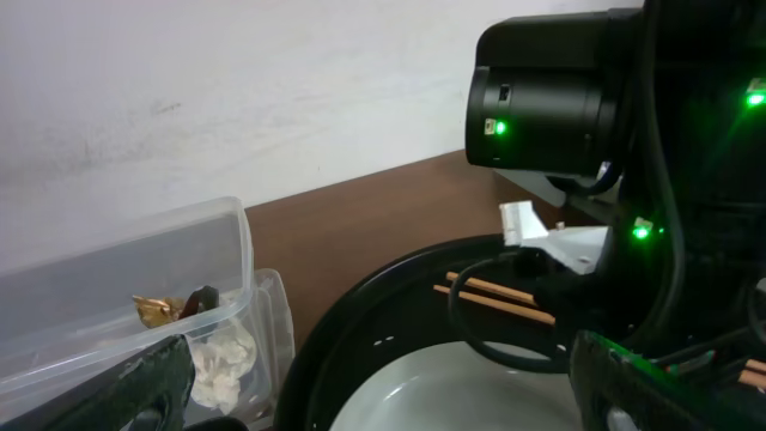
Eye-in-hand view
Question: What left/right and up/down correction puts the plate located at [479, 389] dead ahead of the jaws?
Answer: Right 0.069 m, down 0.160 m

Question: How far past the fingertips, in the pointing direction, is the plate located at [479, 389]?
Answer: 0.123 m

